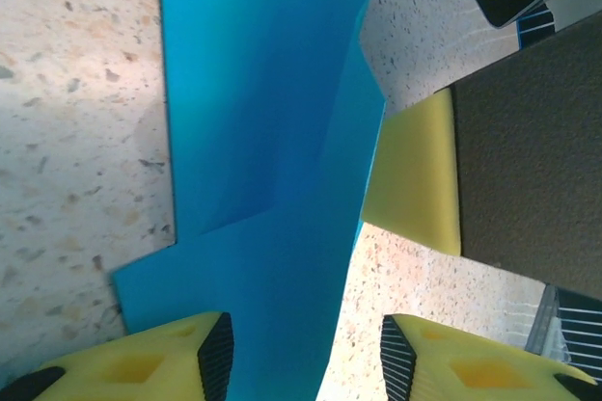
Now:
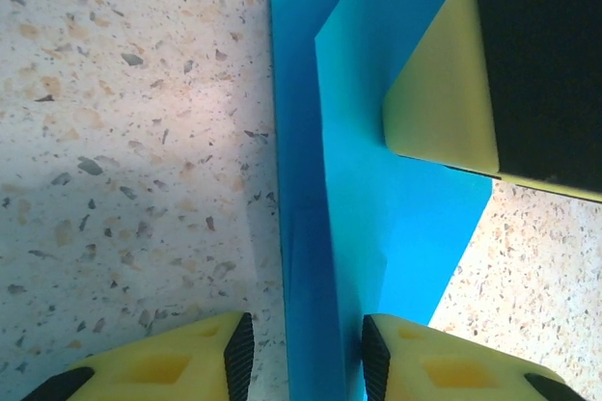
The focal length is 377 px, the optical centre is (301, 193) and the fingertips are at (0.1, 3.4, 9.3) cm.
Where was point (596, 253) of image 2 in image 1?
[438, 263]
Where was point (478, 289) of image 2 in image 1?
[355, 304]
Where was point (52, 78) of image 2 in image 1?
out of view
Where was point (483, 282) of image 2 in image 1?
[359, 298]
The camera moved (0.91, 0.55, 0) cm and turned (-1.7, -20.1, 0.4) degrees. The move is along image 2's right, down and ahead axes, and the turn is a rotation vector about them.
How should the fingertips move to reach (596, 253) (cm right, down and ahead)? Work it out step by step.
In image 1: (438, 263)
Lens distortion: small, but there's too little parallax to triangulate reliably
Depth ~ 18.9 cm
Right of the camera ~ 15.0 cm
Down from the camera ~ 3.0 cm
From the fingertips = (right, down, depth) - fingertips = (15.0, 3.0, 18.9) - (0.1, 3.4, 9.3) = (14.9, -0.4, 9.6) cm
Between the fingers? no
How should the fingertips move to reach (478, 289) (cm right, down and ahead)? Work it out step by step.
In image 1: (355, 304)
Lens distortion: small
Without the rotation = (355, 304) rotated by (1.7, 20.1, -0.4) degrees = (503, 304)
Disparity in x = 503 - 478 = 25 px
Pixels from centre = 503 - 301 = 202 px
Depth = (focal length * move right - pixels from centre * move ahead) / disparity = (377 * 0.91 - 202 * 0) / 25 = (343.07 - 0) / 25 = 343.07 / 25 = 13.7 cm
Right of the camera = (x - centre x) * depth / focal length = (478 - 301) * 13.7 / 377 = 6.4 cm
Down from the camera = (y - centre y) * depth / focal length = (289 - 193) * 13.7 / 377 = 3.5 cm
From the fingertips = (right, down, depth) - fingertips = (6.4, 3.5, 13.7) - (0.1, 3.4, 9.3) = (6.3, 0.1, 4.4) cm
Between the fingers? no
